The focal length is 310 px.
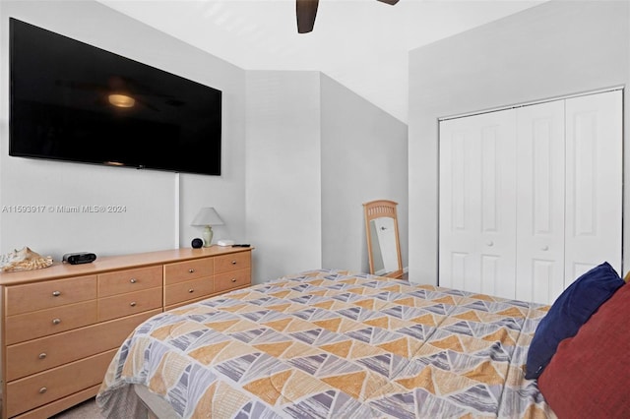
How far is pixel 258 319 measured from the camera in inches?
56.2

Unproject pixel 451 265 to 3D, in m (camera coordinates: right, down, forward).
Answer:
(1.31, 0.54, 2.98)

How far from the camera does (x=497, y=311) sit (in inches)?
62.3

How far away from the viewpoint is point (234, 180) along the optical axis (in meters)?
3.60

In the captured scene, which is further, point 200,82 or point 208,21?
point 200,82

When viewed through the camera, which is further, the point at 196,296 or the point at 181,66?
the point at 181,66

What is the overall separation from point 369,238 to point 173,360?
12.2 feet

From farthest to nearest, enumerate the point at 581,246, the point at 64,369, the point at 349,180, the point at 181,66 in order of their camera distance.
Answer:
the point at 349,180, the point at 181,66, the point at 581,246, the point at 64,369

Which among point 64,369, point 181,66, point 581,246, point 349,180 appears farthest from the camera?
point 349,180

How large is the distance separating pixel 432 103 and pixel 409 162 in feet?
2.00

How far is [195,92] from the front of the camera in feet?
10.1

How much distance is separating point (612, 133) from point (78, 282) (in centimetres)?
370

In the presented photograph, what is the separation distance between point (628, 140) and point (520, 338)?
1.90 metres

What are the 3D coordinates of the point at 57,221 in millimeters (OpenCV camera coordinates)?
(-1841, 88, 2215)

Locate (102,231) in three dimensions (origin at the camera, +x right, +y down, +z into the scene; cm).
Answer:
(-168, 18, 245)

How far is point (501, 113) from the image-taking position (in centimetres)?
269

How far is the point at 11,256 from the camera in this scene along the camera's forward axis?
192cm

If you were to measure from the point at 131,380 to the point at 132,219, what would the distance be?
5.53 ft

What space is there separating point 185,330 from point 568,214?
108 inches

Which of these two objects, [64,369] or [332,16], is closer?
[64,369]

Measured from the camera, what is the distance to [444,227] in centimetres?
303

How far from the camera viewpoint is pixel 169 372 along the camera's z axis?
1.12 meters

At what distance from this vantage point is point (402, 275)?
516 centimetres
